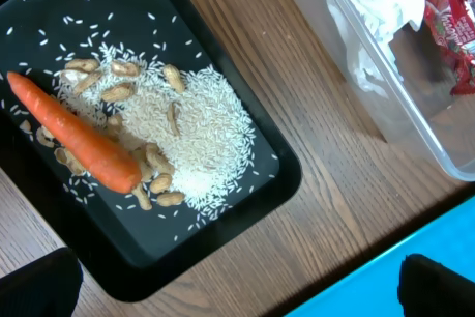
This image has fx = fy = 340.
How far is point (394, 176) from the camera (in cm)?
31.5
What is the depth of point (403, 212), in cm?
32.1
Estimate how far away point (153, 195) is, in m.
0.298
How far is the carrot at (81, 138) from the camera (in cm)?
27.4
